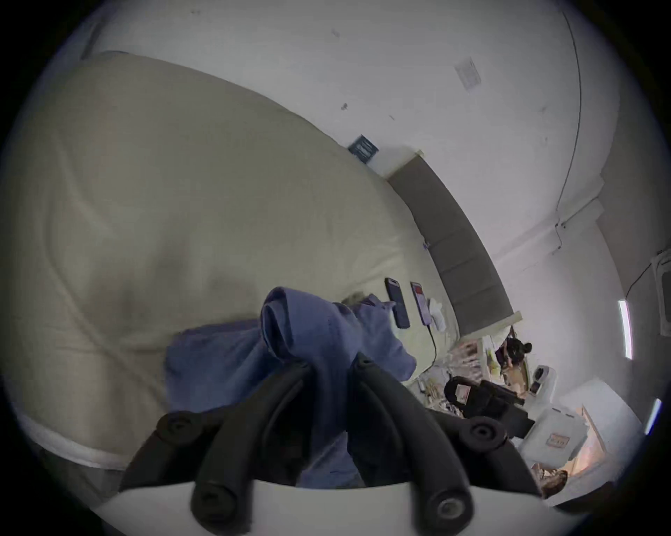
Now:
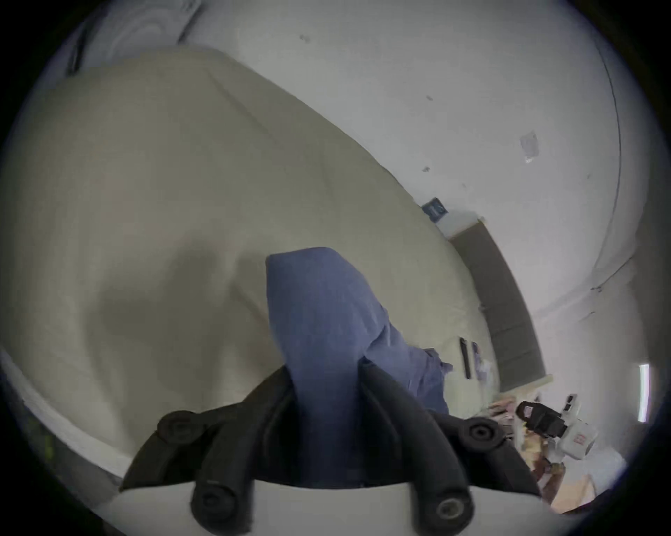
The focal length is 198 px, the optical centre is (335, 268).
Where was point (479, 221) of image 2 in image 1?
[417, 155]
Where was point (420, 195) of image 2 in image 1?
[343, 135]
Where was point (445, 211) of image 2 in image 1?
[375, 150]
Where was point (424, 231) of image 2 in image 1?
[337, 165]
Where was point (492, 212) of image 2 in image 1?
[431, 146]
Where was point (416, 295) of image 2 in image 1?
[293, 228]
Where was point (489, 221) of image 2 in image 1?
[427, 154]
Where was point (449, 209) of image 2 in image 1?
[379, 146]
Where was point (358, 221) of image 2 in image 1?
[203, 157]
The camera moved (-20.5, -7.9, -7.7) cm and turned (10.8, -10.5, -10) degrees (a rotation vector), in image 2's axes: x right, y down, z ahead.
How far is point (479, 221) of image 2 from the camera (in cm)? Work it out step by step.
In image 1: (417, 155)
Lens distortion: too large to triangulate
Depth by eye ≈ 121.6 cm
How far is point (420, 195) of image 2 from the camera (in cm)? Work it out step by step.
In image 1: (343, 135)
Lens distortion: too large to triangulate
Depth by eye ≈ 118.1 cm
